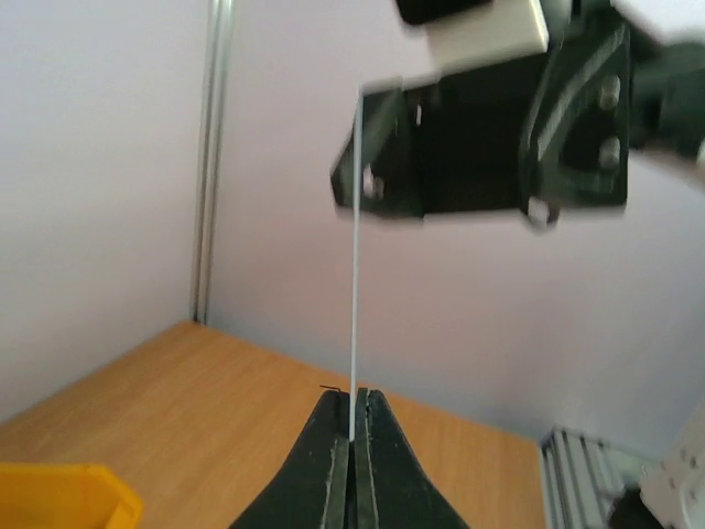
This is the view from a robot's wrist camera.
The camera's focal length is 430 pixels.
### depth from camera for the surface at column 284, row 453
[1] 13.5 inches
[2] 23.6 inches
2

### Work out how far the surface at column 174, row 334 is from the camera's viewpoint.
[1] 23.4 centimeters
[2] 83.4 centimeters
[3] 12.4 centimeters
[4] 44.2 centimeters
2

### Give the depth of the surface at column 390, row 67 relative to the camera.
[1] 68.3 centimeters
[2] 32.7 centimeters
1

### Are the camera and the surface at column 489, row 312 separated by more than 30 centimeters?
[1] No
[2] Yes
2

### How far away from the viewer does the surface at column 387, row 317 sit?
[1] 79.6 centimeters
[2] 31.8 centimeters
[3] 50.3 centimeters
1

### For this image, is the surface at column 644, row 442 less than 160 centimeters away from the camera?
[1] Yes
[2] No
1

